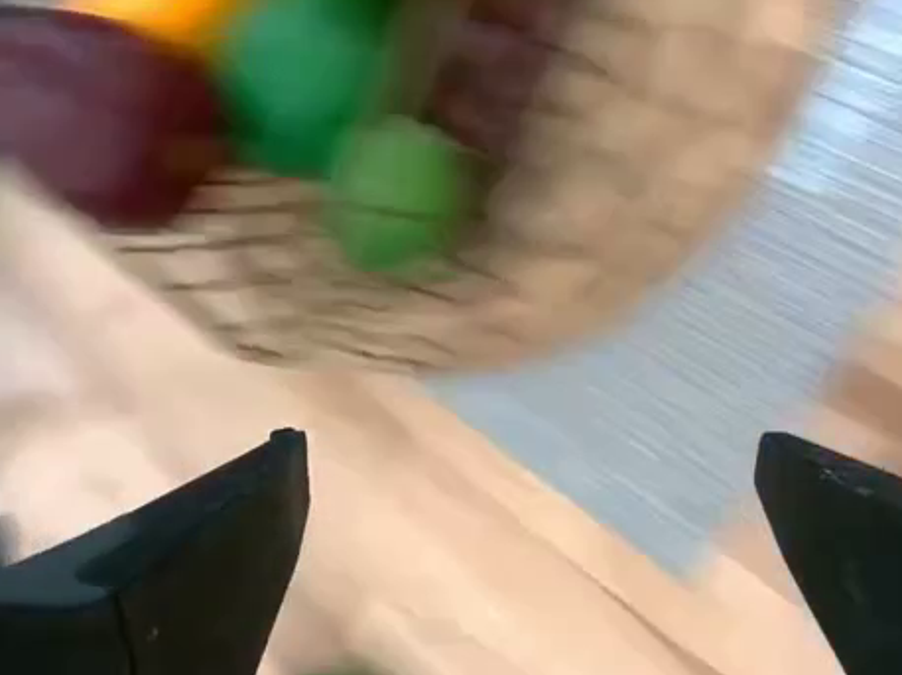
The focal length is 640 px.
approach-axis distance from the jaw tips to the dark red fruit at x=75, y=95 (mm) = 112
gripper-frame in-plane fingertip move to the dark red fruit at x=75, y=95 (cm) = left by 14; up by 6
